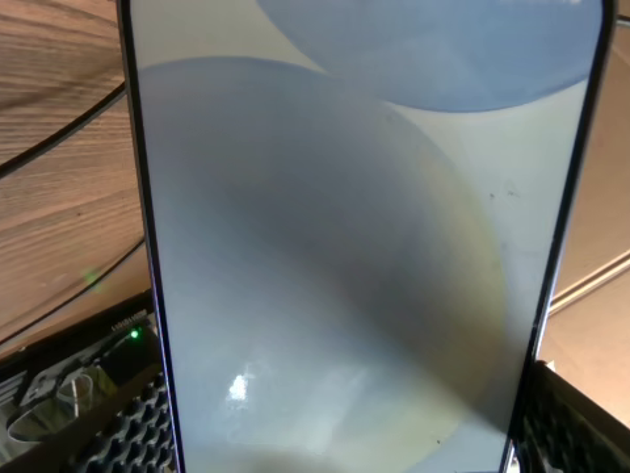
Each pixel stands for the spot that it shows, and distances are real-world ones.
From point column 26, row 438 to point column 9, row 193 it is 292 mm.
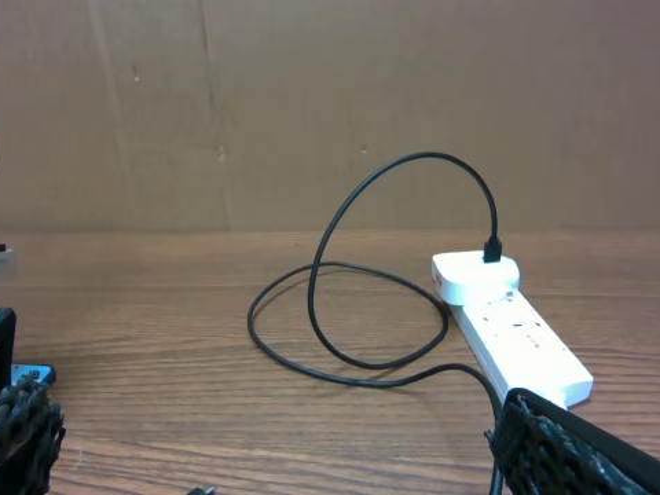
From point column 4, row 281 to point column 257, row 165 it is 353 mm.
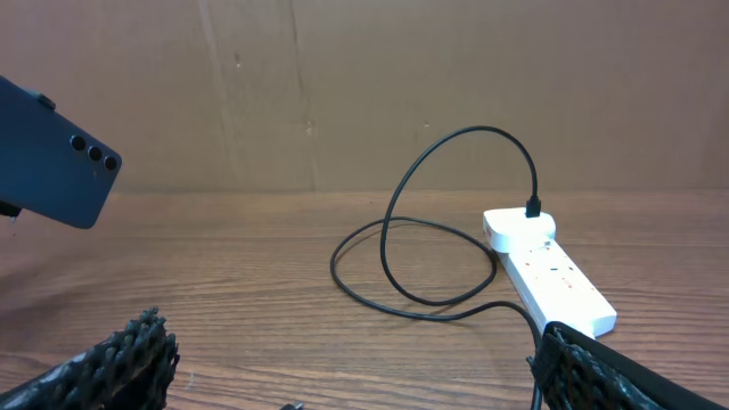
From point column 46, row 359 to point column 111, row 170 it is 187 mm.
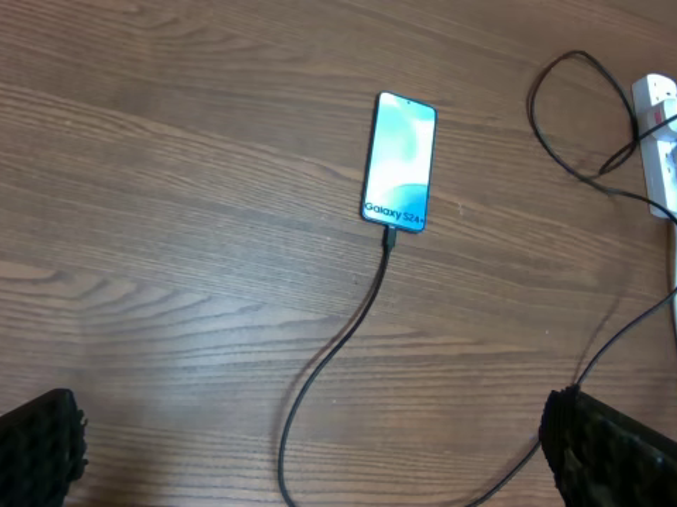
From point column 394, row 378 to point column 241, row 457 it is 168 mm.
